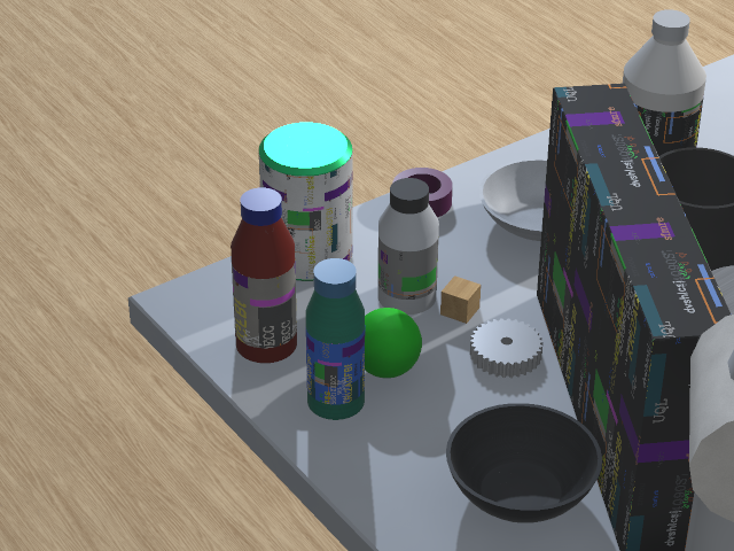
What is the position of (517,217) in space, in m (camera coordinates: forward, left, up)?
(1.509, -0.128, 0.049)

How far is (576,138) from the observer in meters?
1.257

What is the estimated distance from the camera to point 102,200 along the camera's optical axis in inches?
103.02

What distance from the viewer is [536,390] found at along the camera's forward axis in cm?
133.8

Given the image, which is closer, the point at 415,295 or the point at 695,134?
the point at 415,295

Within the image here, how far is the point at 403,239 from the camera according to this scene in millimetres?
1367

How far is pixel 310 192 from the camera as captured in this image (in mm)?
1386

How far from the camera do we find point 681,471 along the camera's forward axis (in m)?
1.151

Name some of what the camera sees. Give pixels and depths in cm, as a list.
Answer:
- can (312,191): 138.6 cm
- ball (390,342): 131.4 cm
- bottle (408,249): 137.2 cm

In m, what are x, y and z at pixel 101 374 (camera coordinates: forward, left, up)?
(2.305, 0.342, -0.128)

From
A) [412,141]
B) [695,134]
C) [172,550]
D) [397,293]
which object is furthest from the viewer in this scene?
[412,141]

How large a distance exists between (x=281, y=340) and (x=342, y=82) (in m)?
1.574

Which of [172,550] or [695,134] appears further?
[172,550]

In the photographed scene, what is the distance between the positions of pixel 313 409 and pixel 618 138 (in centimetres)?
29.8

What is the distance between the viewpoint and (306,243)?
1.416 m

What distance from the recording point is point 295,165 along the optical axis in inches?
54.33

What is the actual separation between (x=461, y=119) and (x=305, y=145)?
1414 mm

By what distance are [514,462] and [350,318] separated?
0.156 metres
